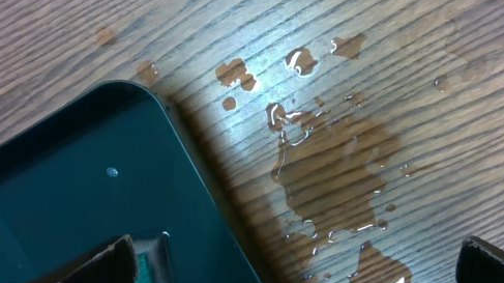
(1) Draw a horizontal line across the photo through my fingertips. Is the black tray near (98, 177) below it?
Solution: no
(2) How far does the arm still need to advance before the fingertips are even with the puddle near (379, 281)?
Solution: 8.5 cm
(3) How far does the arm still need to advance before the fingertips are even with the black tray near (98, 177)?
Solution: 10.8 cm
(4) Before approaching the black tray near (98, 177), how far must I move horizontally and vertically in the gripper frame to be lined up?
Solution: left 12.6 cm; down 4.4 cm
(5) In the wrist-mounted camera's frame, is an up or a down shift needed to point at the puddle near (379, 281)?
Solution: down
